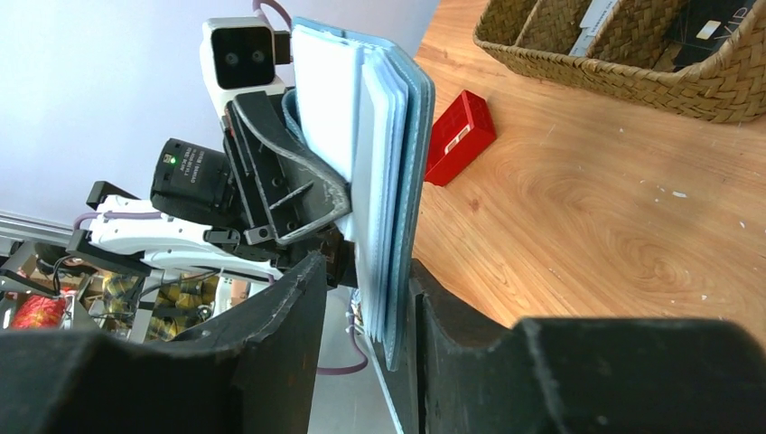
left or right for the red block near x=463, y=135 I'm going with right.
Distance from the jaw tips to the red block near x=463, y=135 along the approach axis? 0.255 metres.
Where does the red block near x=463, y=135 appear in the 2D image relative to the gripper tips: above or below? In the 2D image, the red block near x=463, y=135 is above the gripper tips.
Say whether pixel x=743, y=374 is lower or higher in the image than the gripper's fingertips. Pixel x=743, y=374 is lower in the image.
